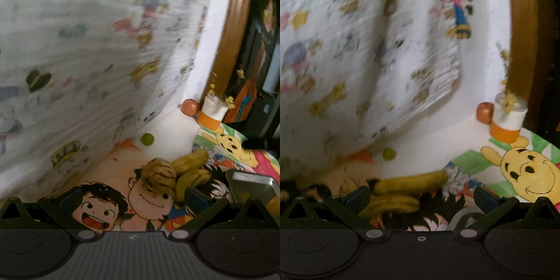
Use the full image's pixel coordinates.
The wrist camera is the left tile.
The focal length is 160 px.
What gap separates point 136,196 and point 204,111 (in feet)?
1.265

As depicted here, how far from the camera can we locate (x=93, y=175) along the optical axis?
0.753 ft

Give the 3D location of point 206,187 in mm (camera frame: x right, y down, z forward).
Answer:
(127, 88, 276)

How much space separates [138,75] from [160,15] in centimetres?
8.6

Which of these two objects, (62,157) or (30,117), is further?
(62,157)

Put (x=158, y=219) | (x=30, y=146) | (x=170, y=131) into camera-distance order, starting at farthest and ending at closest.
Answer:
1. (x=170, y=131)
2. (x=158, y=219)
3. (x=30, y=146)

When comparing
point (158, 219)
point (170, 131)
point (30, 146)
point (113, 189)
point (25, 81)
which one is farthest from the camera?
point (170, 131)

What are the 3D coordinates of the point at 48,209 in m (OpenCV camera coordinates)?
(-0.051, 0.038, 0.072)

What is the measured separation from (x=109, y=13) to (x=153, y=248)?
154 millimetres

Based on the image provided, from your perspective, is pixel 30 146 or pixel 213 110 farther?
pixel 213 110

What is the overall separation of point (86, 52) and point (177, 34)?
0.621ft

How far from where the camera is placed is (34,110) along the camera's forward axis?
9.1 centimetres

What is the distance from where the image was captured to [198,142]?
0.410m

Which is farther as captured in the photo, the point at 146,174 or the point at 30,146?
the point at 146,174

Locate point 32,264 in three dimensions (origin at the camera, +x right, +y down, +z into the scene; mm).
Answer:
(-37, 42, 32)

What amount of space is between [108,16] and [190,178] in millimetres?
241

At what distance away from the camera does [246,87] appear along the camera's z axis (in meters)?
0.814

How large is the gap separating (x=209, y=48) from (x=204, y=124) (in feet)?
0.954

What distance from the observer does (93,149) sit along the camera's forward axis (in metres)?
0.182

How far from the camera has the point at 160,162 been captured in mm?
228

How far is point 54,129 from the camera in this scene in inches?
4.52

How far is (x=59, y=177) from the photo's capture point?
142mm

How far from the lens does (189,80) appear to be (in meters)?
0.570
